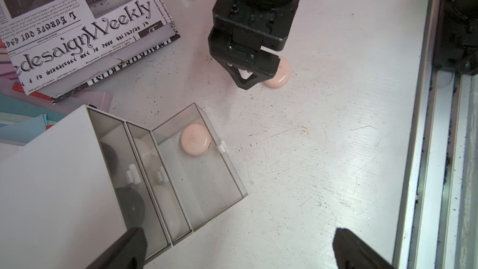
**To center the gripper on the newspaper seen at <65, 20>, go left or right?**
left

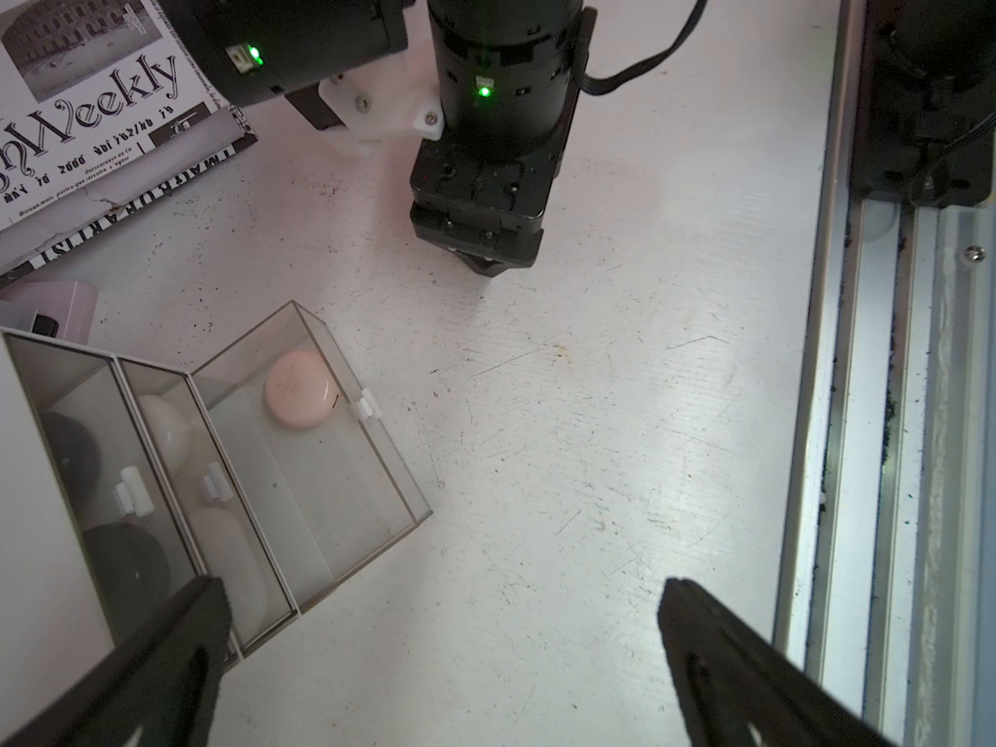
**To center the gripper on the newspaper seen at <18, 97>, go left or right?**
left

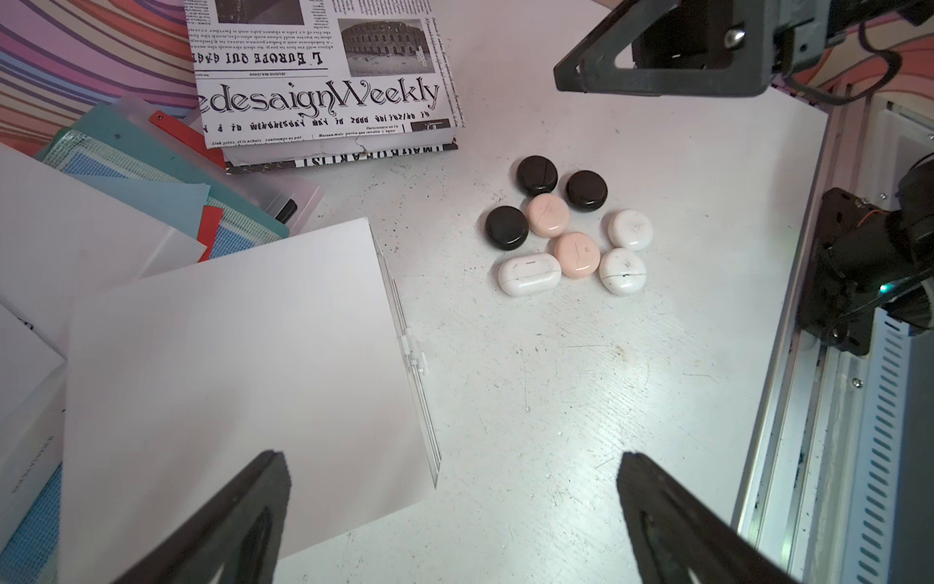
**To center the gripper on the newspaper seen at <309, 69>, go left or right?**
left

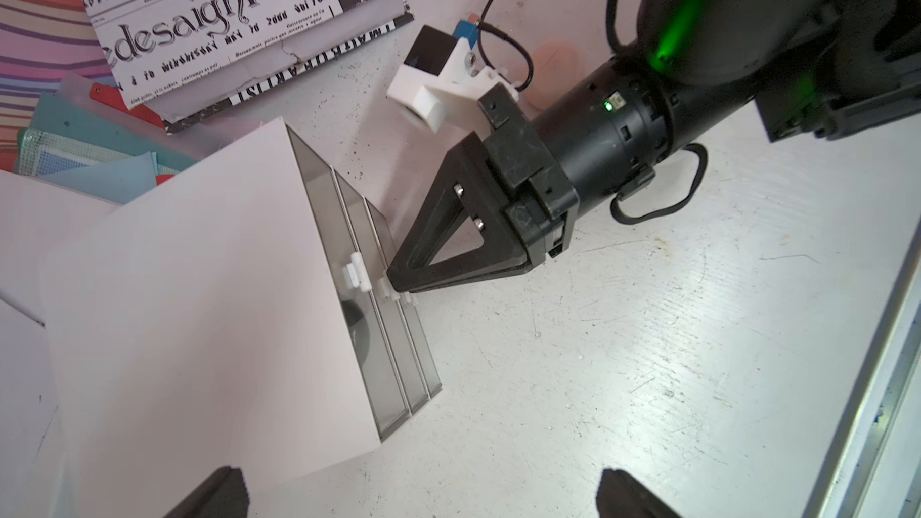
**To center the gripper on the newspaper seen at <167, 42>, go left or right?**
left

